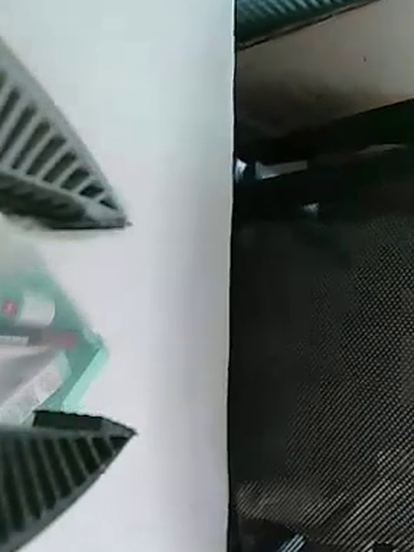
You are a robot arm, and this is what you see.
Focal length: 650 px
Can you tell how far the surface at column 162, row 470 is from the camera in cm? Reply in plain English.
It's 40.3 centimeters away.

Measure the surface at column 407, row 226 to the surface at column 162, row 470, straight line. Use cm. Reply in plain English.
About 30.7 centimeters, straight-line.

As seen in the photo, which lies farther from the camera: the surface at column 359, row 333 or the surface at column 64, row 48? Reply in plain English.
It's the surface at column 359, row 333.

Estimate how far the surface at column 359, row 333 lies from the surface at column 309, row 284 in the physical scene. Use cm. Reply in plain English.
I'd say 7.4 centimeters.

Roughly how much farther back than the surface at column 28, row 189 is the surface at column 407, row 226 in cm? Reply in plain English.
Around 46.6 centimeters, I think.

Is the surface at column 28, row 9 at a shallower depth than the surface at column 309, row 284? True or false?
true

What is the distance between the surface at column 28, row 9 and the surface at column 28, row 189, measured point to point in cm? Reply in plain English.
About 24.8 centimeters, straight-line.

